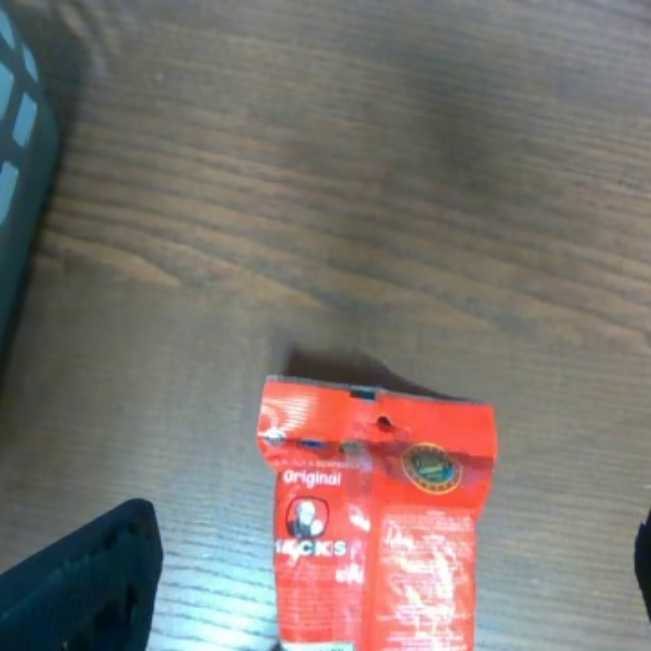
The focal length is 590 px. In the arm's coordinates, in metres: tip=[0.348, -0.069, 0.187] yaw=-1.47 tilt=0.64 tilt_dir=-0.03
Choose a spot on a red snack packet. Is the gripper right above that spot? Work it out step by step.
Red snack packet: pixel (380, 454)
Going straight down, the gripper lands at: (355, 471)
Offset right in the image ≈ 0.011 m
Offset up in the image ≈ 0.007 m
Image right, in the arm's axes = (cos(yaw), sin(yaw)) = (cos(-1.47), sin(-1.47)) = (0.101, -0.995)
Image up, in the arm's axes = (-sin(yaw), cos(yaw)) = (0.995, 0.101)
Move = offset right · image right + offset up · image up = 0.011 · (0.101, -0.995) + 0.007 · (0.995, 0.101) = (0.008, -0.010) m
New position = tip + move = (0.348, -0.069) + (0.008, -0.010) = (0.356, -0.079) m
Length of the move = √(0.008² + (-0.010)²) = 0.013 m
Lined up (within 0.02 m)? 0.013 < 0.02, so yes
